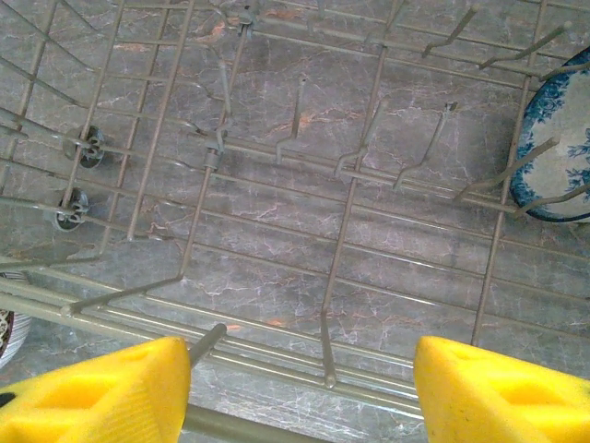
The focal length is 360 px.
Operator: gripper needs to close in on the rack near (157, 120) — up or down in the frame?
Robot: up
Operator: Would a person carrying the rack near (157, 120) over to the leaf-patterned bowl near (558, 113) have to move it toward the right or the left side of the photo?
Robot: right
Operator: would the gripper's fingertips end up beyond the leaf-patterned bowl near (558, 113) after going 10 centimetres forward? Yes or no?
Robot: no
